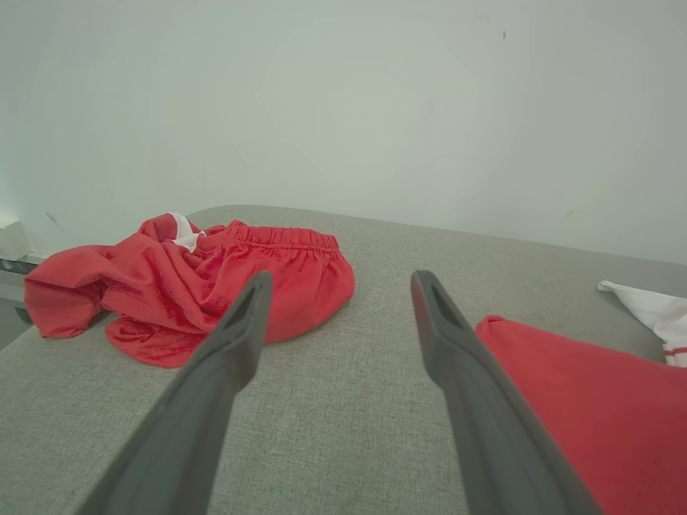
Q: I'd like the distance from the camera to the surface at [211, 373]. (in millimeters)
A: 72 mm.
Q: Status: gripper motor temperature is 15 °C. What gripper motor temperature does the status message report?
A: The reported gripper motor temperature is 15 °C.
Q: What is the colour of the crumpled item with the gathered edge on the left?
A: The crumpled item on the left is mainly red.
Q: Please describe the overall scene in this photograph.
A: Two dark gripper fingers extend over a flat surface in front of a plain, pale wall. A crumpled cloth item with a gathered edge lies on the left, and another piece of cloth lies on the right. A further piece of cloth is partly visible at the right edge of the view.
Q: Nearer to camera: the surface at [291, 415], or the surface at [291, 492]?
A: The surface at [291, 492].
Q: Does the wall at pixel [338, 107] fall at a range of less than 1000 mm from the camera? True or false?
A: True.
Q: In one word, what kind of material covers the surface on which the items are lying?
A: Fabric
